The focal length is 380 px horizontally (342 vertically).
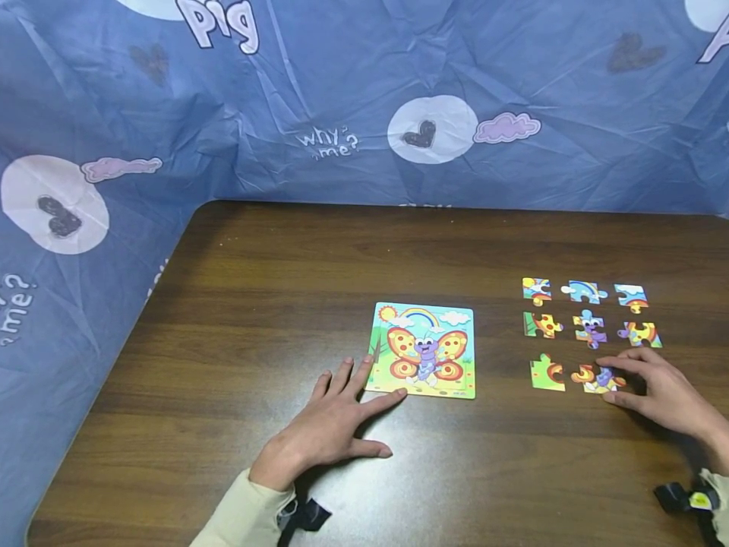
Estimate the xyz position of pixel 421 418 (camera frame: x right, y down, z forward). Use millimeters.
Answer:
(74, 205, 481)

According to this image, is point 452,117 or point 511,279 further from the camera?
point 511,279

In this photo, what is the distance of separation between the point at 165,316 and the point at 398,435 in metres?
0.40

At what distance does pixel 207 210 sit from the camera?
2.454ft

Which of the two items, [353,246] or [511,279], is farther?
[353,246]

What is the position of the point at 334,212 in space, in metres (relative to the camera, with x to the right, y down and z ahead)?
(-0.055, -0.127, 0.725)

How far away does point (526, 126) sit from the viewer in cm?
52.1

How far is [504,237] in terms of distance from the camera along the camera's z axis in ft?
2.18

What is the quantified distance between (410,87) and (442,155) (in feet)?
0.45

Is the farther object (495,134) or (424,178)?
(424,178)

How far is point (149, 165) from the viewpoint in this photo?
0.54 m

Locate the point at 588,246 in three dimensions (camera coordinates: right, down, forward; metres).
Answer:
(0.394, -0.053, 0.641)

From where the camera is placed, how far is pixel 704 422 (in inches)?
14.64

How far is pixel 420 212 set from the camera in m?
0.72

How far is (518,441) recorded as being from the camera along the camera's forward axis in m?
0.46

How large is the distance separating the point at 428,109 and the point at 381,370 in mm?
390

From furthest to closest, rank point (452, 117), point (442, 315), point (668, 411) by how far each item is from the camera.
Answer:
point (442, 315) > point (452, 117) > point (668, 411)

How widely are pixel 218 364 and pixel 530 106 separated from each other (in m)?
0.57

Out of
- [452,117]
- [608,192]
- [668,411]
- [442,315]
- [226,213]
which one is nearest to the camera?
[668,411]

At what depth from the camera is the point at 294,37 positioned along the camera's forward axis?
428mm

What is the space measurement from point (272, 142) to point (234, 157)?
4.34 inches

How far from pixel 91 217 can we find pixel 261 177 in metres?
0.25

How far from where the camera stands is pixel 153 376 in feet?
1.79
